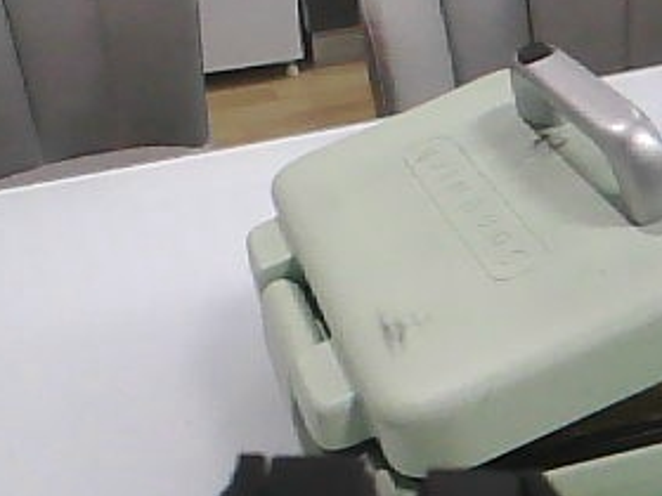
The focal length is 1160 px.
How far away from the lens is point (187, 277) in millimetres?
752

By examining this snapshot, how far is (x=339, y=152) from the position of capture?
62.0 centimetres

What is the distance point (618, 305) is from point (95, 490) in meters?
0.27

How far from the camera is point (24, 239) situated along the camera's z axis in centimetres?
83.0

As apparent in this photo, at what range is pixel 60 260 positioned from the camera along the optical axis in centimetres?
79.3

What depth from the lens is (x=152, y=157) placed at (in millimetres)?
1757

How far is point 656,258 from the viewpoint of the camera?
1.459ft

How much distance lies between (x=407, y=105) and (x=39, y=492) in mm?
890

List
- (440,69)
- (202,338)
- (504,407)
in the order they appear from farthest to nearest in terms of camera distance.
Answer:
(440,69) → (202,338) → (504,407)

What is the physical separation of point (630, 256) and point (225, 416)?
0.808 ft

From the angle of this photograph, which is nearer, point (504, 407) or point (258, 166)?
point (504, 407)

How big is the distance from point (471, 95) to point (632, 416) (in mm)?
225

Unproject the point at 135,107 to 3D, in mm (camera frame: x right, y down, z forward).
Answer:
(-293, -212, 1781)

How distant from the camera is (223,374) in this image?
643 mm

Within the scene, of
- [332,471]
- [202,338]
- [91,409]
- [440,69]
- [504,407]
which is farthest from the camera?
[440,69]

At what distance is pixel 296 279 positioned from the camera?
1.874 feet

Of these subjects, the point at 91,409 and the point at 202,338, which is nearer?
the point at 91,409

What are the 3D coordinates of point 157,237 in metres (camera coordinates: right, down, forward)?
(-0.120, -0.007, 0.811)

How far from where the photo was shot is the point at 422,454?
431mm

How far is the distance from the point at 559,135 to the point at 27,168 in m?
1.35

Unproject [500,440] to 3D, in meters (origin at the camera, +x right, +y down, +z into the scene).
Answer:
(0.064, 0.073, 0.432)

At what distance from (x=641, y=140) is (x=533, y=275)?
69 mm
